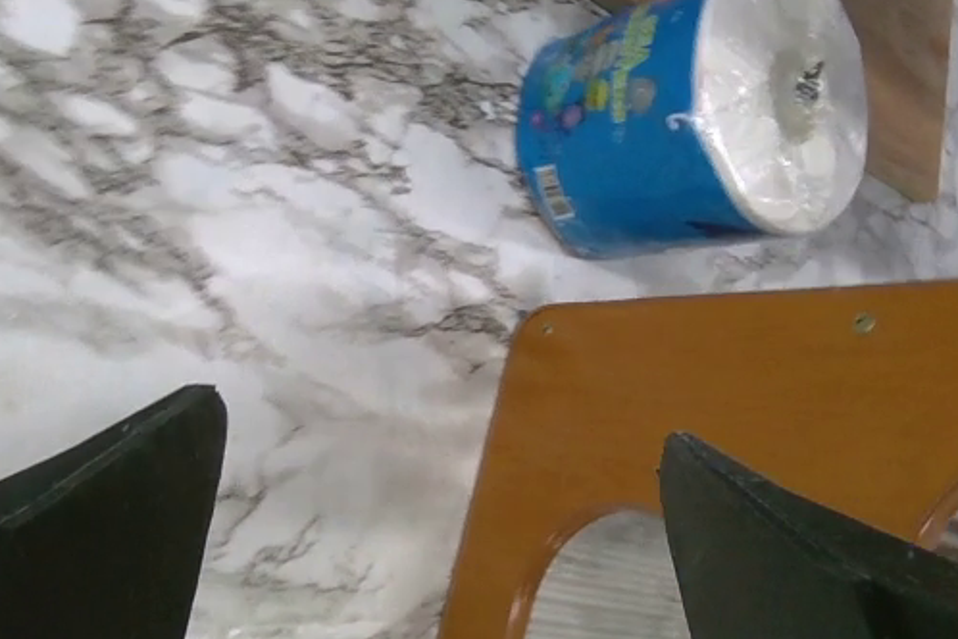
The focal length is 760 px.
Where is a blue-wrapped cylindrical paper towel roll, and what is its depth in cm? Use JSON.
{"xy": [701, 116], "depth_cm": 25.8}
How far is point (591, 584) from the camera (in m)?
0.368
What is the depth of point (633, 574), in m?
0.387
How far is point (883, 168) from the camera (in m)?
0.520
